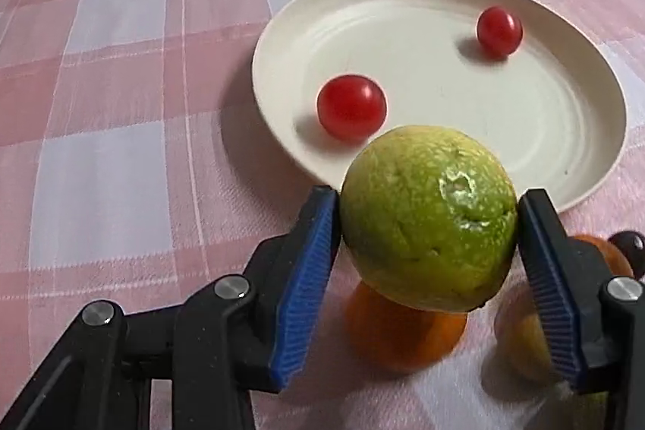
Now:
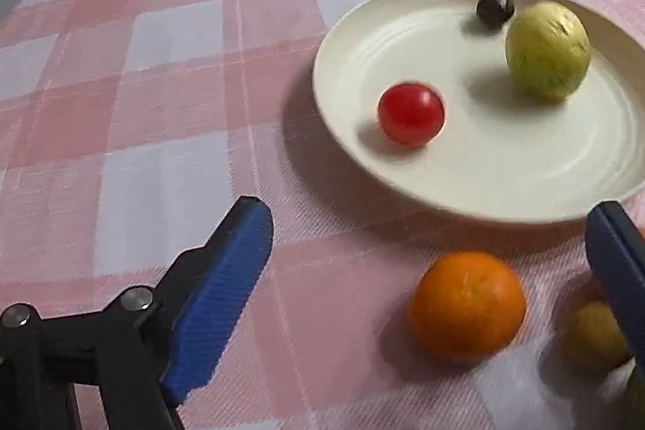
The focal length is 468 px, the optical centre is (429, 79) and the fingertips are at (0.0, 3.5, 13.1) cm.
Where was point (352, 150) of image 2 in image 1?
[288, 143]
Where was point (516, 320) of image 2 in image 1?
[456, 327]
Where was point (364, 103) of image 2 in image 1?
[304, 95]
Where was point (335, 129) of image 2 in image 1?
[272, 121]
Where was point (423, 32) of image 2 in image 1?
[369, 22]
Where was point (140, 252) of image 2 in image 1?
[75, 245]
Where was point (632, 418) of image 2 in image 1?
out of view
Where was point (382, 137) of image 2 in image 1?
[319, 130]
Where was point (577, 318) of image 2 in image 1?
[520, 327]
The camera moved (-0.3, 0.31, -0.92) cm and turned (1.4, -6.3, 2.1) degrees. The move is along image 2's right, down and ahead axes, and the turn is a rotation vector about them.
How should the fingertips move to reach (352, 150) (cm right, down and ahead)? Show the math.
Same point in image 1: (288, 143)
Lens distortion: small
With the camera's turn undone = (288, 143) rotated by (-1.4, 6.3, -2.1) degrees = (345, 157)
Parallax in x = 345 − 352 = -7 px, too small to triangulate
Estimated depth ≈ 22.1 cm
Right of the camera = (x − centre x) × depth / focal length = (352 − 429) × 22.1 / 468 = -3.6 cm
Down from the camera = (y − centre y) × depth / focal length = (150 − 79) × 22.1 / 468 = 3.4 cm
Offset = (right, down, depth) − fingertips = (-3.6, 3.4, 22.1) − (0.0, 3.5, 13.1) = (-3.6, -0.1, 9.0) cm
Would the fingertips close on that exact spot? no
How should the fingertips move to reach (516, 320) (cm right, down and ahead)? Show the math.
Same point in image 1: (456, 327)
Lens distortion: significant, but it mostly cancels in the depth
With the camera's turn undone = (456, 327) rotated by (-1.4, 6.3, -2.1) degrees = (518, 343)
Parallax in y = 343 − 320 = 23 px
Pixels from centre = 343 − 79 = 264 px
Depth = (focal length × move down − pixels from centre × move ahead) / parallax = (468 × 0.31 − 264 × (-0.92)) / 23 = (145.08 − (-242.88)) / 23 = 387.96 / 23 = 16.9 cm
Right of the camera ≈ 3.5 cm
Down from the camera ≈ 9.8 cm
Offset = (right, down, depth) − fingertips = (3.5, 9.8, 16.9) − (0.0, 3.5, 13.1) = (3.5, 6.3, 3.8) cm
Would the fingertips close on that exact spot? no
